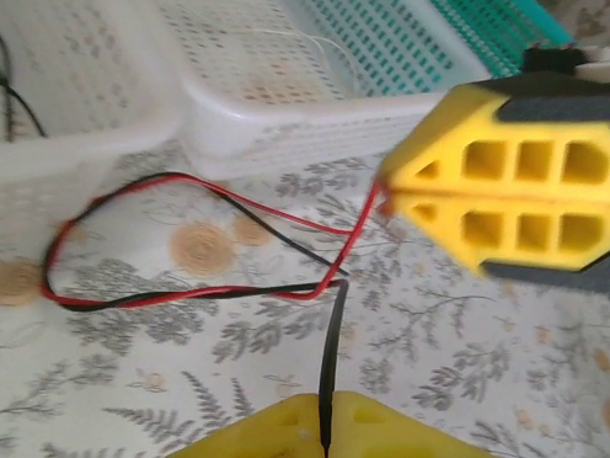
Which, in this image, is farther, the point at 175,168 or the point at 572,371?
the point at 572,371

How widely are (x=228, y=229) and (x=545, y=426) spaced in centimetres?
27.2

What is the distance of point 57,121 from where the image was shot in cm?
30.8

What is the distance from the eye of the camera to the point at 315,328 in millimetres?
314

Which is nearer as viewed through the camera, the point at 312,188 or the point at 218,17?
the point at 312,188

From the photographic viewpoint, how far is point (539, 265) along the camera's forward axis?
126mm

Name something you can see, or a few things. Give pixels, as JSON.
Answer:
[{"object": "red cable", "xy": [48, 270]}, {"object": "black cable", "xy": [333, 330]}]

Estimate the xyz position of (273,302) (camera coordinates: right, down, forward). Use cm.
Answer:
(-2.0, 4.8, 31.3)

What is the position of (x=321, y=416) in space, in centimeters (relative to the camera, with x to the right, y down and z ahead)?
(0.3, 3.2, 8.0)

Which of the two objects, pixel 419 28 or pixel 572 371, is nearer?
pixel 572 371

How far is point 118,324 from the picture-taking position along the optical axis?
265 millimetres

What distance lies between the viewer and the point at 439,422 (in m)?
0.308

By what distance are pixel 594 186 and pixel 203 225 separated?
0.833 feet

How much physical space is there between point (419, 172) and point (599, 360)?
0.383 metres

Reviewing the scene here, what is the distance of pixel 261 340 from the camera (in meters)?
0.293

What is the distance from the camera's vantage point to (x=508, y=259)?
5.07 inches

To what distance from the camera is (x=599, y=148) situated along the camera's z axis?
11.0 cm

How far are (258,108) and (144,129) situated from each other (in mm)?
64
